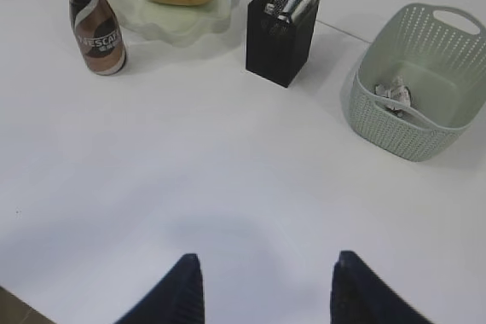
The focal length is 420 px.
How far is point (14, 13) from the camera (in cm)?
64.5
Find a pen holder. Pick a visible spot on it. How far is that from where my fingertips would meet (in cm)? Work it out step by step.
Where the fingertips would meet: at (265, 264), depth ≈ 12.1 cm
Pen holder: at (278, 43), depth ≈ 55.5 cm
Ahead = object depth - fingertip depth = 55.5 - 12.1 = 43.4 cm
Right of the fingertips ≈ 1.3 cm
Down from the fingertips ≈ -20.1 cm
Straight-line distance = √(ahead² + right² + down²) = √(43.4² + 1.3² + (-20.1)²) = 47.8 cm
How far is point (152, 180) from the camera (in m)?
0.511
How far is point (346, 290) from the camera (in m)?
0.102
